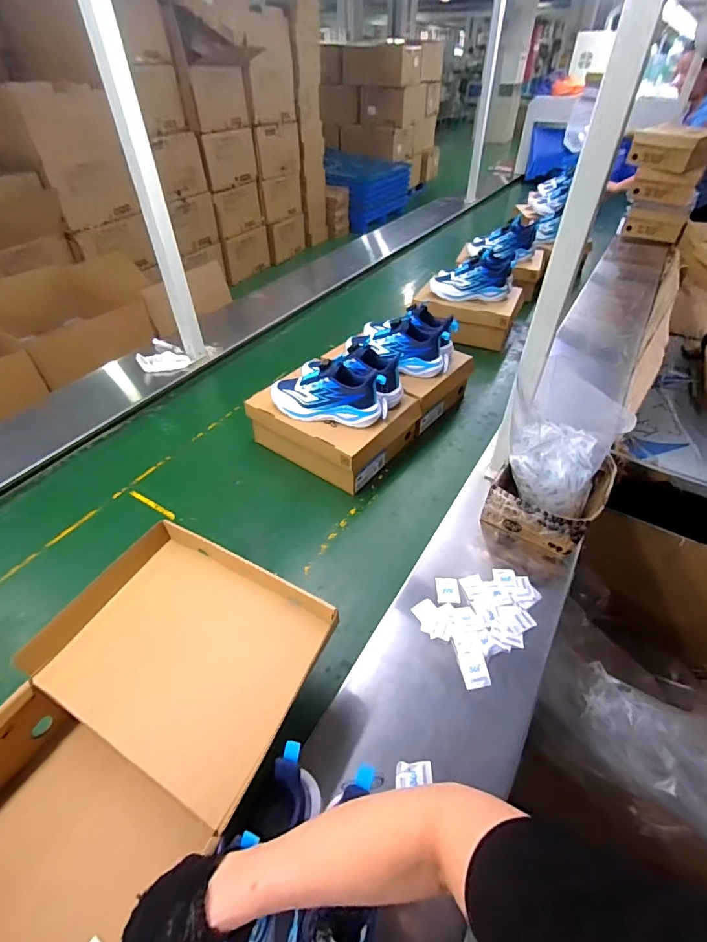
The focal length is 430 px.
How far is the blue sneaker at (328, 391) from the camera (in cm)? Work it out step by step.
Edges: (269, 389), (383, 403)
Actual size across the line of sight ≈ 23.3 cm
Apparent size = √((383 − 269)² + (403 − 389)²) = 115 px
Distance from the camera = focal length × actual size ÷ apparent size = 430 × 23.3 ÷ 115 = 87.1 cm
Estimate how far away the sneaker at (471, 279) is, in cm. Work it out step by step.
Edges: (429, 281), (512, 281)
Actual size across the line of sight ≈ 25.3 cm
Apparent size = 512 − 429 = 83 px
Distance from the camera = focal length × actual size ÷ apparent size = 430 × 25.3 ÷ 83 = 131.1 cm
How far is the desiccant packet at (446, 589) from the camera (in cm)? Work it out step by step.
Edges: (448, 577), (448, 604)
Actual size across the line of sight ≈ 4.3 cm
Apparent size = 604 − 577 = 27 px
Distance from the camera = focal length × actual size ÷ apparent size = 430 × 4.3 ÷ 27 = 68.5 cm
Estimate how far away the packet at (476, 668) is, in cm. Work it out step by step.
Edges: (468, 651), (479, 689)
Actual size across the line of sight ≈ 5.6 cm
Apparent size = √((479 − 468)² + (689 − 651)²) = 40 px
Distance from the camera = focal length × actual size ÷ apparent size = 430 × 5.6 ÷ 40 = 60.2 cm
